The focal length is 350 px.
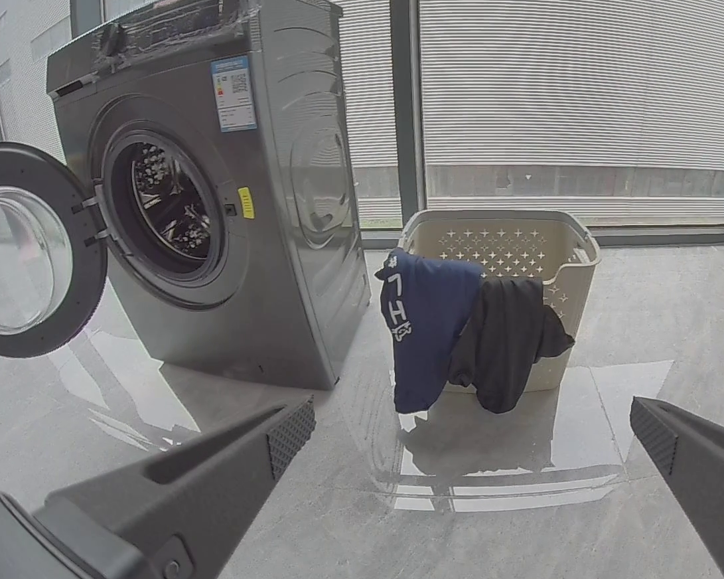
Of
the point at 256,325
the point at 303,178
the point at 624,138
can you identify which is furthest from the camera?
the point at 624,138

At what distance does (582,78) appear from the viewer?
883 millimetres

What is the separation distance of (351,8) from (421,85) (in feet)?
1.21

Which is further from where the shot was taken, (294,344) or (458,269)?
(294,344)

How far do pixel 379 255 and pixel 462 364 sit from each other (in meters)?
0.82

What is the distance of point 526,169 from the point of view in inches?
44.84

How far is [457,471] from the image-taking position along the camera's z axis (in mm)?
623

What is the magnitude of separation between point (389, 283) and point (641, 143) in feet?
3.86

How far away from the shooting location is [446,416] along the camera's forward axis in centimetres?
72.9

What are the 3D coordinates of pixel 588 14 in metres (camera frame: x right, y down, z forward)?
(0.714, -0.922, 0.746)

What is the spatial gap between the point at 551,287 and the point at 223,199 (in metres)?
0.60

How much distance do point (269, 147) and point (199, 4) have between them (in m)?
0.25

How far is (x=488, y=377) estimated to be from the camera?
609 mm

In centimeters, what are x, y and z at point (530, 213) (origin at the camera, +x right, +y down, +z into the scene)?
(38.0, -16.9, 70.8)

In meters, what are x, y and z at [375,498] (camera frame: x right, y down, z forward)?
(0.006, 0.391, 0.619)

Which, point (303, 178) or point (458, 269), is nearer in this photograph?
point (458, 269)

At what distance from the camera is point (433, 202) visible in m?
1.32

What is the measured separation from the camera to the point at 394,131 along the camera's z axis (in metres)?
1.15

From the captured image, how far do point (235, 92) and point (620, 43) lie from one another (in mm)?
1232

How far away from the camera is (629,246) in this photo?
1.11m

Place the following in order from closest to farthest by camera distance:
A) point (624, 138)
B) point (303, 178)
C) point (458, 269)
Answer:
point (458, 269)
point (303, 178)
point (624, 138)

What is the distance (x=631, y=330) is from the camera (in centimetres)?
77.3
